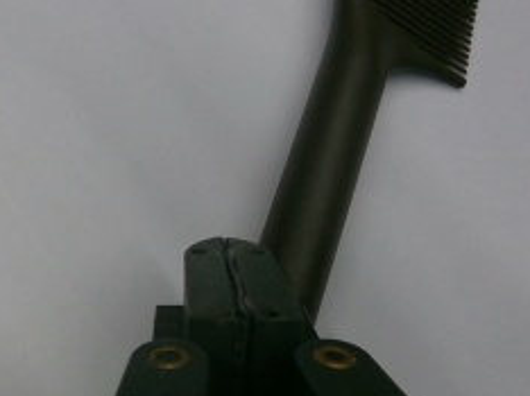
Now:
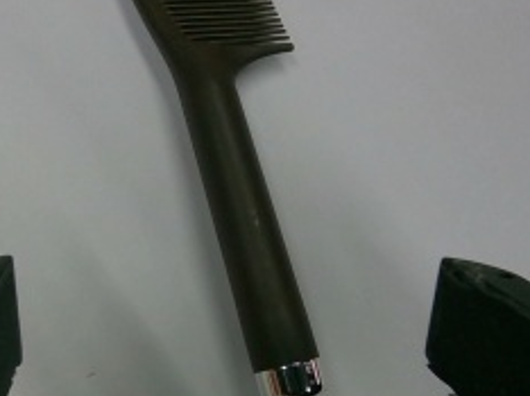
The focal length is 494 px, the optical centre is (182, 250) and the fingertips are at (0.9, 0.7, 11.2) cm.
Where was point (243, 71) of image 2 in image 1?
[404, 74]
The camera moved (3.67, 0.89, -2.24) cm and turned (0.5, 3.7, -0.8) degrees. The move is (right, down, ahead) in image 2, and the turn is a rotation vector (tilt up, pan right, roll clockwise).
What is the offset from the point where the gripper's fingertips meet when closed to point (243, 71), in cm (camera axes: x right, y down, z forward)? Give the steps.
Same point in image 1: (404, 74)
Lens distortion: small
With the camera's turn undone = (404, 74) rotated by (-0.5, -3.7, 0.8) degrees = (368, 86)
Parallax in x = 368 − 243 = 125 px
Pixels from centre = 368 − 182 = 186 px
Depth = (focal length × move right − pixels from centre × move ahead) / parallax = (494 × 3.67 − 186 × (-2.24)) / 125 = (1812.98 − (-416.64)) / 125 = 2229.62 / 125 = 17.8 cm
Right of the camera = (x − centre x) × depth / focal length = (243 − 182) × 17.8 / 494 = 2.2 cm
Down from the camera = (y − centre y) × depth / focal length = (71 − 250) × 17.8 / 494 = -6.4 cm
From the fingertips = (right, down, depth) − fingertips = (2.2, -6.4, 17.8) − (0.9, 0.7, 11.2) = (1.3, -7.1, 6.6) cm
Between the fingers? no
